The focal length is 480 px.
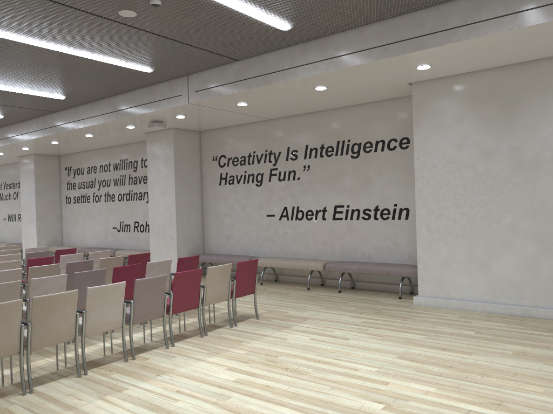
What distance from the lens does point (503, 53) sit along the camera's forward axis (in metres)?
6.12

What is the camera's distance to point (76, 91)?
9407mm

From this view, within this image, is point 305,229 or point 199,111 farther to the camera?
point 305,229

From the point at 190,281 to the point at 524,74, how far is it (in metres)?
5.29

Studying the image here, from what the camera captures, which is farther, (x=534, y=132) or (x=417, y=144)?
(x=417, y=144)

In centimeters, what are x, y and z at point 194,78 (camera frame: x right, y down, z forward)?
(-143, -226, 836)

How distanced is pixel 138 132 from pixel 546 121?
8632 mm

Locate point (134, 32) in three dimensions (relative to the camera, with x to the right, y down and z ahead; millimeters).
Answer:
(-1877, -2317, 6316)

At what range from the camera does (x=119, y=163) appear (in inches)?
545

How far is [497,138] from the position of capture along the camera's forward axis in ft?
22.3

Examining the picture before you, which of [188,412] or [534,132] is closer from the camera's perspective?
[188,412]

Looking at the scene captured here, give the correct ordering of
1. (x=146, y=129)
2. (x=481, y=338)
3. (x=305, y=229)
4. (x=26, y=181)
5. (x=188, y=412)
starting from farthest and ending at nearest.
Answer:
(x=26, y=181)
(x=146, y=129)
(x=305, y=229)
(x=481, y=338)
(x=188, y=412)

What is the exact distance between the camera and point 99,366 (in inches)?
200

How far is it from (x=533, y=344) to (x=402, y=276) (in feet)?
11.0

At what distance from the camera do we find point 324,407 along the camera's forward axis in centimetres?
389

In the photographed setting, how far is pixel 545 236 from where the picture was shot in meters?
6.47

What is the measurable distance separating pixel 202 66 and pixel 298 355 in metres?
5.04

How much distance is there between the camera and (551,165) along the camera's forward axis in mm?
6406

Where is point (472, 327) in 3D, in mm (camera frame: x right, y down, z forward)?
(2521, 1544, 6150)

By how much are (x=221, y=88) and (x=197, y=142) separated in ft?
12.6

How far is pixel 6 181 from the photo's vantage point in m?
18.4

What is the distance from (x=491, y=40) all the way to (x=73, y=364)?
5.97m

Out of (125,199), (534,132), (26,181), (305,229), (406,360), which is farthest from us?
(26,181)
